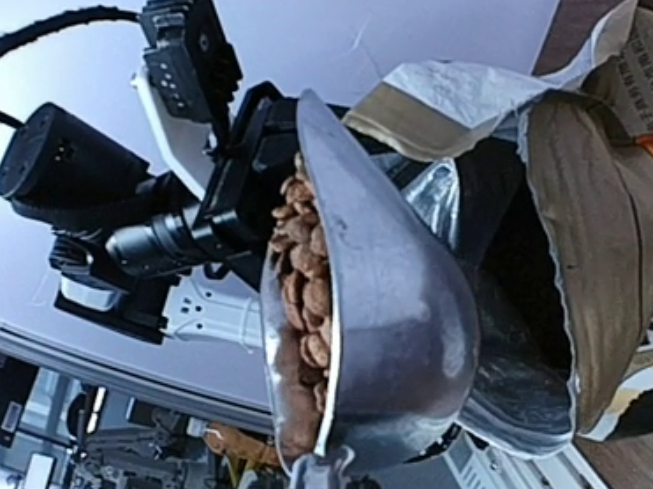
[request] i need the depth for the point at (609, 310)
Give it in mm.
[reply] That's 183 mm.
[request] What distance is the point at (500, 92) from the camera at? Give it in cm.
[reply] Roughly 22.7 cm.
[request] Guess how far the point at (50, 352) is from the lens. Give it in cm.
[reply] About 76.8 cm.
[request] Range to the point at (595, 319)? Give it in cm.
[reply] Approximately 18.1 cm.
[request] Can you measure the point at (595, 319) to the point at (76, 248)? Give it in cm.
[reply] Roughly 29.2 cm.
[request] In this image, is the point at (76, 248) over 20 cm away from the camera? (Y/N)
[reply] Y.
